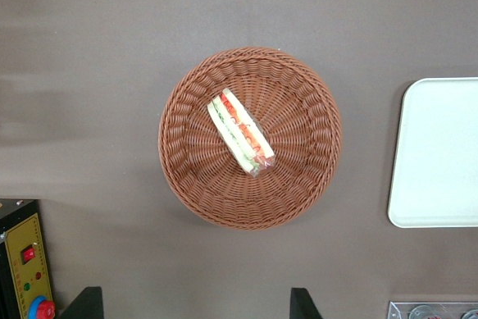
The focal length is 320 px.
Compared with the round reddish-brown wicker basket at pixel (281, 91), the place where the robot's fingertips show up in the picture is lower.
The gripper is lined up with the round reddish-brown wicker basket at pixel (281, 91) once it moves 0.111 m to the right and 0.153 m up.
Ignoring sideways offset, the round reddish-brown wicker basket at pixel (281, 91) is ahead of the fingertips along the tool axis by 0.389 m.
